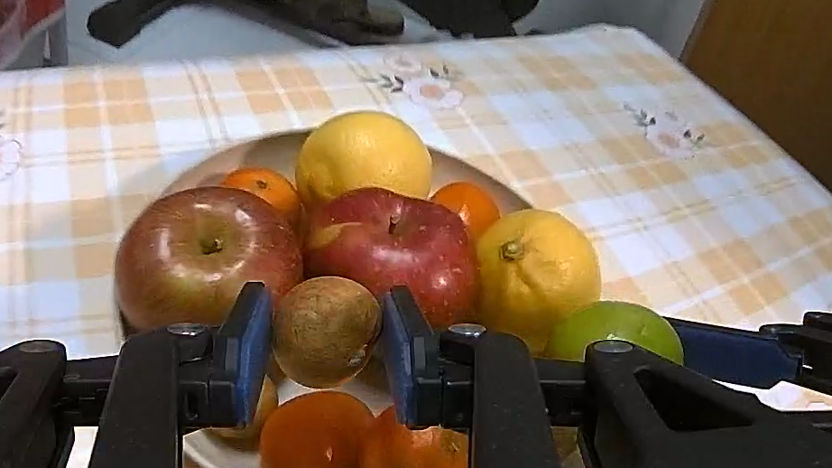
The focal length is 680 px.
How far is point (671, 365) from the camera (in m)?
0.087
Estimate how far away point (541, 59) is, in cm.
49.0
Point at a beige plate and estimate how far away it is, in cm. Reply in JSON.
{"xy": [228, 463], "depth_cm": 19.6}
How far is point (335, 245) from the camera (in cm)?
22.8
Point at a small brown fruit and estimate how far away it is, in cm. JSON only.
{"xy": [324, 321], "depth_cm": 14.2}
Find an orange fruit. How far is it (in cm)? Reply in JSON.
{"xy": [314, 435], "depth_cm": 19.2}
